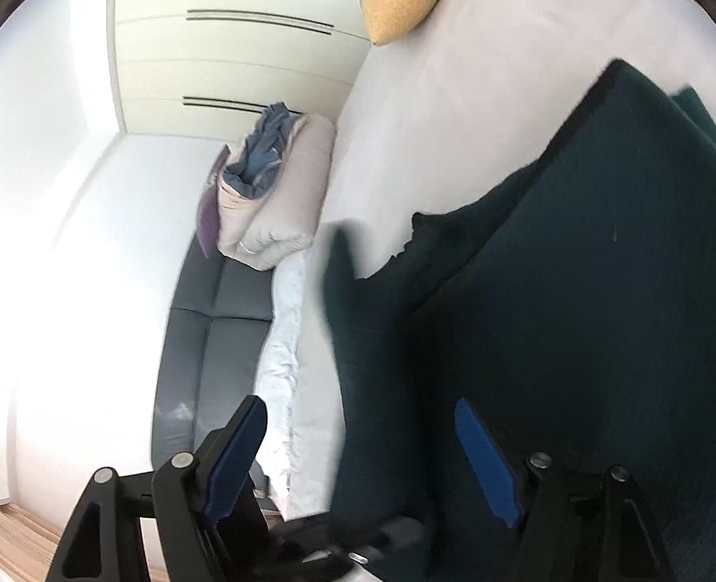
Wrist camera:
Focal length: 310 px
Question: which is deeper point [335, 141] or the wardrobe at pixel [238, 64]
Answer: The wardrobe at pixel [238, 64], it's more distant.

Question: Would you say point [321, 422] lies more than 0.3 metres from where the camera is? Write 1 for yes and 0 for no.
Answer: 1

Question: Give an estimate of the distance between the wardrobe at pixel [238, 64] and point [418, 150].
Answer: I get 2.029 metres.

Question: Estimate the camera's range to point [418, 150].
Answer: Roughly 0.325 metres.

Question: Would you say point [528, 374] is behind point [485, 282], depth-wise, from the camera's view? Write 1 for yes and 0 for no.
Answer: 0

Question: depth of point [200, 377] relative to point [476, 172], how much more
Answer: Something like 1.140 metres.

Question: How far from point [528, 374] is point [200, 377]?
Answer: About 1.549 metres apart.

